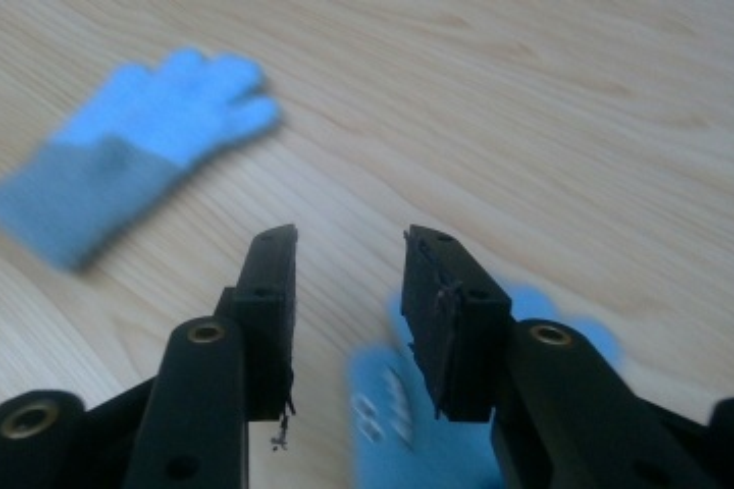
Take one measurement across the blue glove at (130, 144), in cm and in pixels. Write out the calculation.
Real span ≈ 13.2 cm
Endpoints: (9, 235), (246, 59)
Span in pixels = √((246 - 9)² + (235 - 59)²) = 295 px
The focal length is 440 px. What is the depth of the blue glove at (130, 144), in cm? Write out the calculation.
Distance = focal length × real span / span in pixels = 440 × 13.2 / 295 = 19.7 cm
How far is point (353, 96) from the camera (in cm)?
21.3
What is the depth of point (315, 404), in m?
0.150
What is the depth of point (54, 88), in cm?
22.6
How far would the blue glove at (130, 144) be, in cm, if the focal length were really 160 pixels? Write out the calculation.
Distance = focal length × real span / span in pixels = 160 × 13.2 / 295 = 7.2 cm
